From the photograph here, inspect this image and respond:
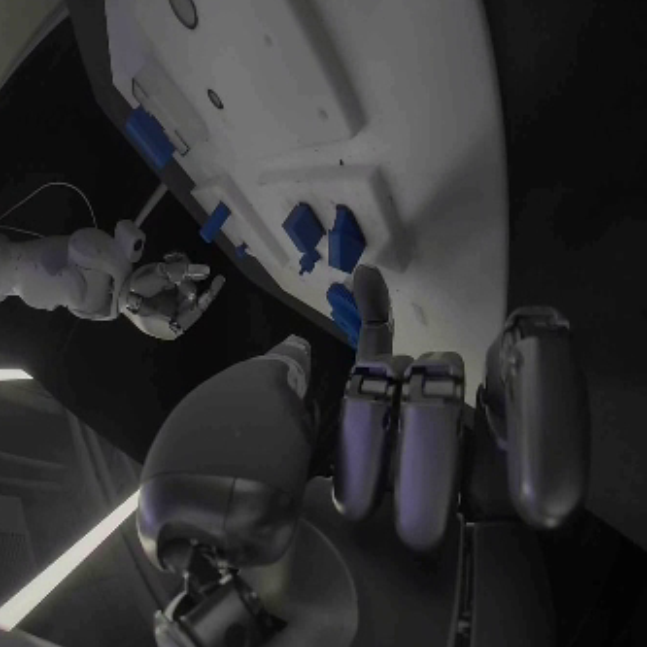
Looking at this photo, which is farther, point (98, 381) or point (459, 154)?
point (98, 381)

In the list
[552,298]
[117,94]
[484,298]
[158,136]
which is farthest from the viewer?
[117,94]

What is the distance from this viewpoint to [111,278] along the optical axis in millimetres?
310

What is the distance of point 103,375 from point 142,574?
1.570 metres

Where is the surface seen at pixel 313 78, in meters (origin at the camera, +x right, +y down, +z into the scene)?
(-0.004, -0.069, 0.079)

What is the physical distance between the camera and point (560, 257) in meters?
0.073

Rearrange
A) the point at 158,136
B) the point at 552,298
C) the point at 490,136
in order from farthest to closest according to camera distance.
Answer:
the point at 158,136
the point at 552,298
the point at 490,136

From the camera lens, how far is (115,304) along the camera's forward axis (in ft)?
1.070

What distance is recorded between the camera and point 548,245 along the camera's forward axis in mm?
74

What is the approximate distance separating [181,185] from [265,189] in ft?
1.260

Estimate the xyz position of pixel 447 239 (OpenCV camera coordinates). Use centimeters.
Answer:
(5.5, -3.0, 10.8)

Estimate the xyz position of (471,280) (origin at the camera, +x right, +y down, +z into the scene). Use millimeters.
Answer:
(71, -17, 115)

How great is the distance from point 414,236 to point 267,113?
86mm

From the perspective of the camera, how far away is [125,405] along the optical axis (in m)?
1.137

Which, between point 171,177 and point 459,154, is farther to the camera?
point 171,177

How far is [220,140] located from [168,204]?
1.164 m

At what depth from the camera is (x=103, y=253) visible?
0.952ft

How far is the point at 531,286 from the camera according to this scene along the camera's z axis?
0.094 m

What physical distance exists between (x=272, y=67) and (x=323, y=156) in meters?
0.047

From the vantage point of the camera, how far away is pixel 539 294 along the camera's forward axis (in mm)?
93

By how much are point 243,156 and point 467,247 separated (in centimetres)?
14.6

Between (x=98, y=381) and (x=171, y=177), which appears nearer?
(x=171, y=177)

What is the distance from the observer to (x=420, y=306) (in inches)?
6.76
